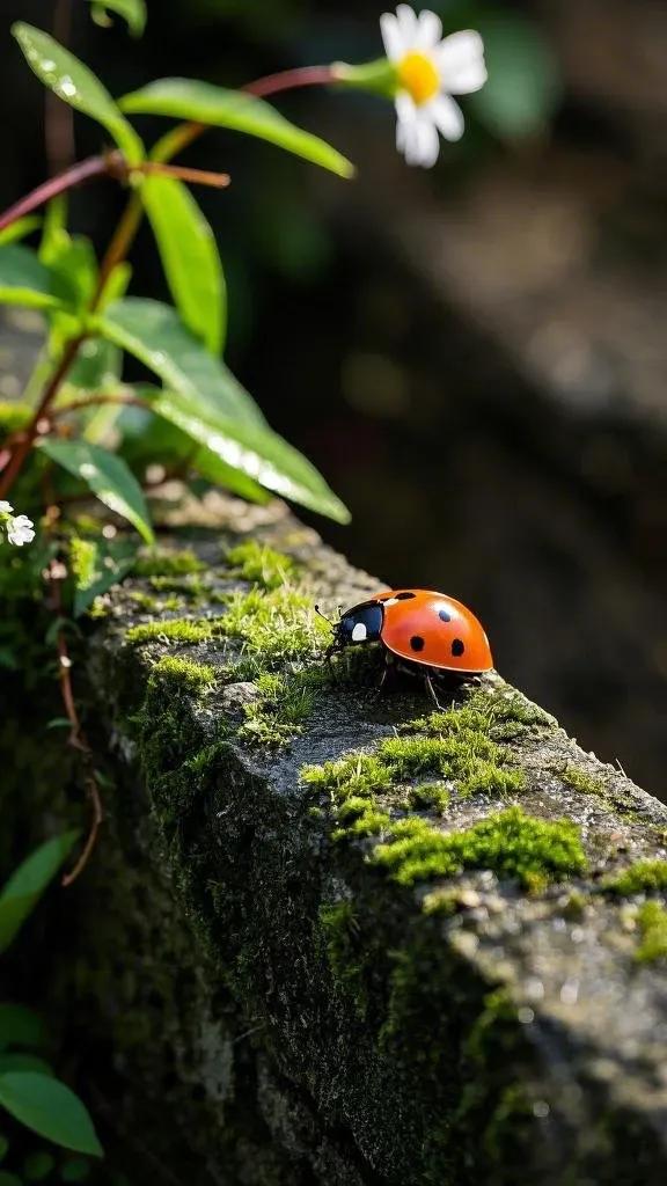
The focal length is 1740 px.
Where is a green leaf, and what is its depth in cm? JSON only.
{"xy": [233, 116], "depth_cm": 9.4}
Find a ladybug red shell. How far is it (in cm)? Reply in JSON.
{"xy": [420, 630], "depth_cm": 7.8}
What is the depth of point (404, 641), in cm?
7.8
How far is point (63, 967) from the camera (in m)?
0.097
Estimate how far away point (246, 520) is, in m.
0.104
